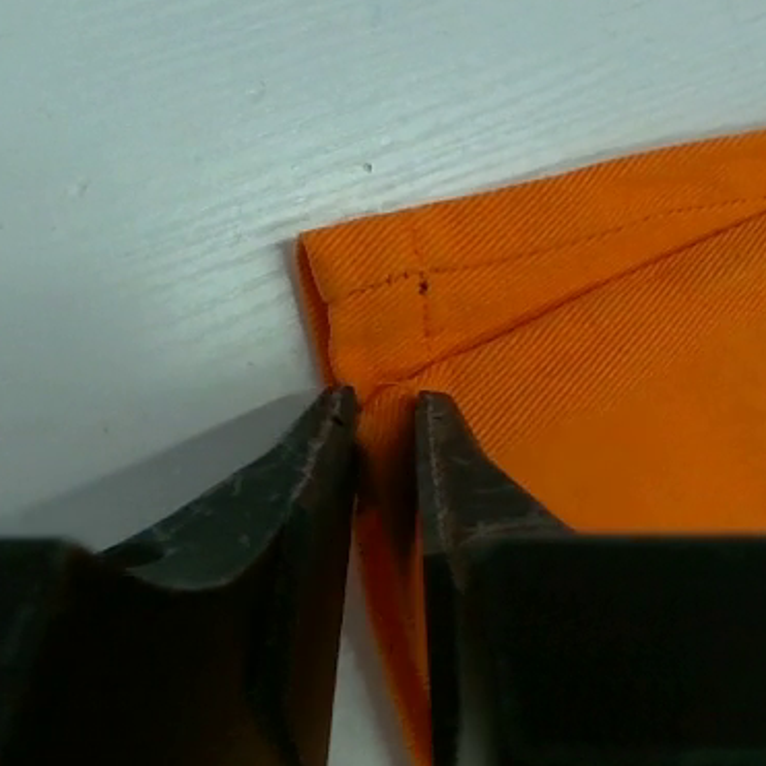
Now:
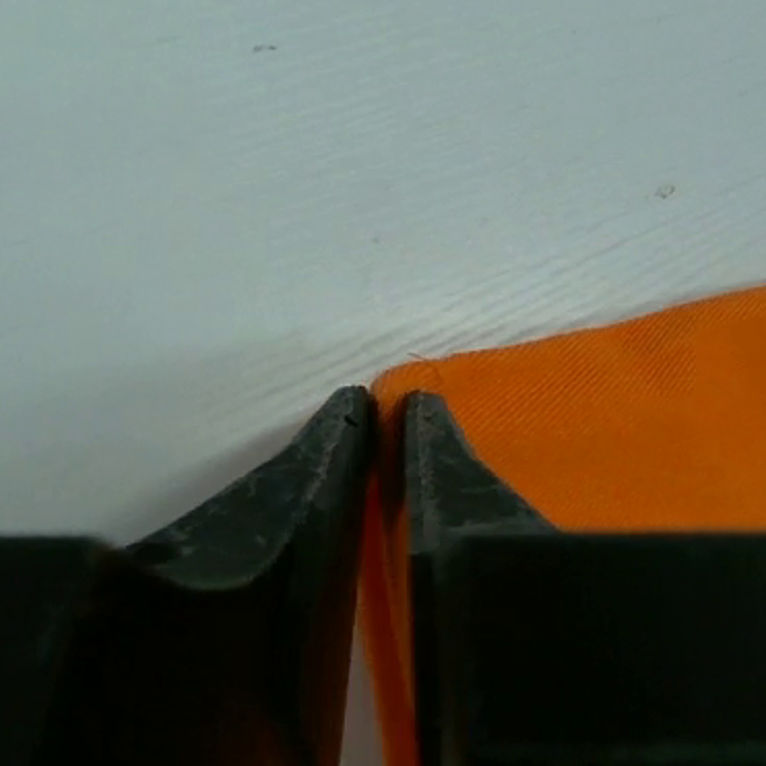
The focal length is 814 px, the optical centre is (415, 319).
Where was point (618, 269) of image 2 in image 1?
out of view
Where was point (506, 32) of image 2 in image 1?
out of view
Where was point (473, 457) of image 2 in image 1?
on the gripper
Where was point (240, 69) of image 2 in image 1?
out of view
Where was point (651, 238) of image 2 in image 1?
out of view
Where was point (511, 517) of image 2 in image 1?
on the gripper
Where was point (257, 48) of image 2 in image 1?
out of view
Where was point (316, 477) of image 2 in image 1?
on the gripper
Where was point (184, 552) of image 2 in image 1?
on the gripper
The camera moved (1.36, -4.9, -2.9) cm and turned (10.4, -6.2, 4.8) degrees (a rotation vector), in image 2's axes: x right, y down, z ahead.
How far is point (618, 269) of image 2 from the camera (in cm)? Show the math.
Same point in image 1: out of view, so can't triangulate
Depth by eye ≈ 22.1 cm
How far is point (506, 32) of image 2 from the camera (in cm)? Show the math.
Same point in image 1: out of view, so can't triangulate
Depth by eye ≈ 22.8 cm
